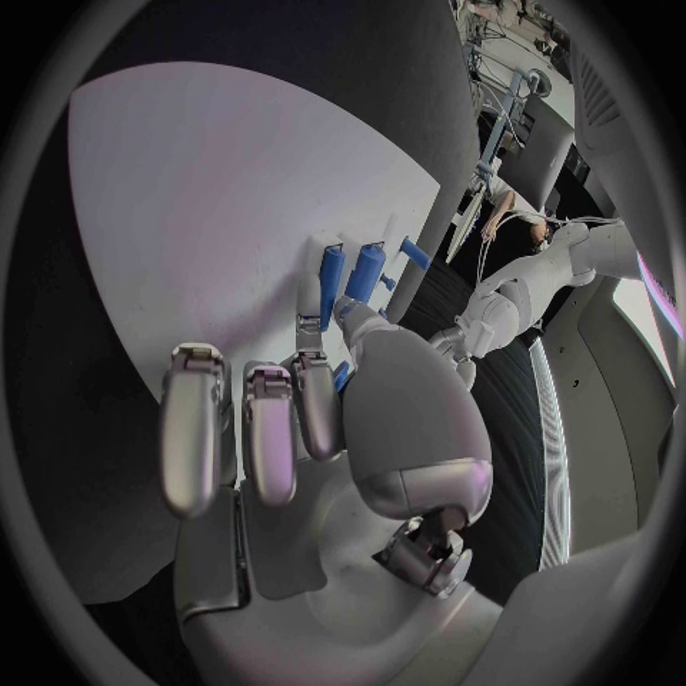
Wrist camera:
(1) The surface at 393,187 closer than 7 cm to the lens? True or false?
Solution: False.
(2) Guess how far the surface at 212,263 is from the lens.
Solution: 7.5 cm.
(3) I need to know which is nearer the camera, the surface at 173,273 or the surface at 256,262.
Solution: The surface at 173,273.
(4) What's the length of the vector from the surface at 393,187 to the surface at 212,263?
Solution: 16.8 cm.
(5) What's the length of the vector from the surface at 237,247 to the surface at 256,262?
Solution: 1.5 cm.
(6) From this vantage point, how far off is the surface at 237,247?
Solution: 8.2 cm.
